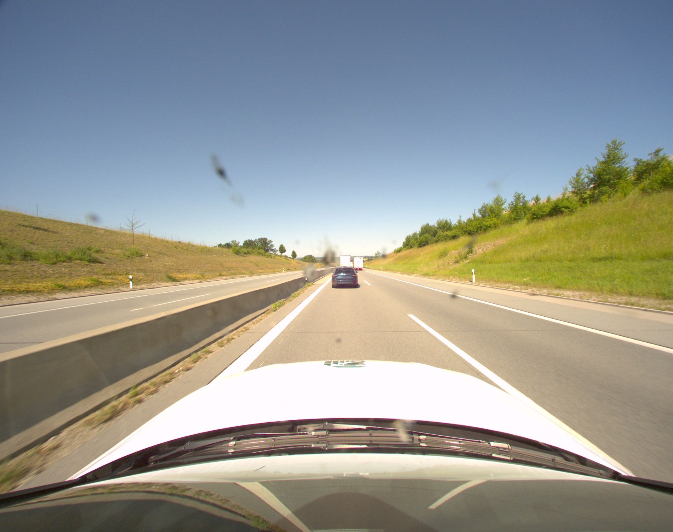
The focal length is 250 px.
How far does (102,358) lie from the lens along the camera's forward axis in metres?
2.99

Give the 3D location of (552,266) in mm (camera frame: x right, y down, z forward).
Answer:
(13239, 145, 15795)

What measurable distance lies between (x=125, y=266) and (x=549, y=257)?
3654 cm

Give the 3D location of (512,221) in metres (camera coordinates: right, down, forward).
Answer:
(22.46, -5.54, 33.08)

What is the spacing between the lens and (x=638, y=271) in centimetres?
1103

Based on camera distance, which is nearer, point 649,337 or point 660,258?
point 649,337

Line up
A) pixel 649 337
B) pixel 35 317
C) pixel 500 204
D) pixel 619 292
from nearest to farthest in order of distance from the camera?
1. pixel 649 337
2. pixel 35 317
3. pixel 619 292
4. pixel 500 204

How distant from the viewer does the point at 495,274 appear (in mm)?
19553

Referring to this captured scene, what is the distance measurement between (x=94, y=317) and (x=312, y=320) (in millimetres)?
8047

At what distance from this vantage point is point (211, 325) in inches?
210

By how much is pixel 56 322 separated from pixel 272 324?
757 centimetres

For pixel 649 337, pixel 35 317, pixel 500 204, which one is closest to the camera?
pixel 649 337

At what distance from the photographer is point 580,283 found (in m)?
12.4

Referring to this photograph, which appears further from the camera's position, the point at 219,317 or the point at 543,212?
the point at 543,212

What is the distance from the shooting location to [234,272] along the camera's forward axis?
146 feet

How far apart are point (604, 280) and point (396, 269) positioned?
43.3 meters

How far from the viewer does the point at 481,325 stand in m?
6.20

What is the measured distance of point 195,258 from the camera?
41131mm

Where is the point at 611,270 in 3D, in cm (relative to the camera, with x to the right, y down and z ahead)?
(1289, 29, 1201)

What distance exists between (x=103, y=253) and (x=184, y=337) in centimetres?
3009

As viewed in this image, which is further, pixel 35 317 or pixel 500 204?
pixel 500 204

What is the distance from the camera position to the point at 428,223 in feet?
250

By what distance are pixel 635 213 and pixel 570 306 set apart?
43.8 feet
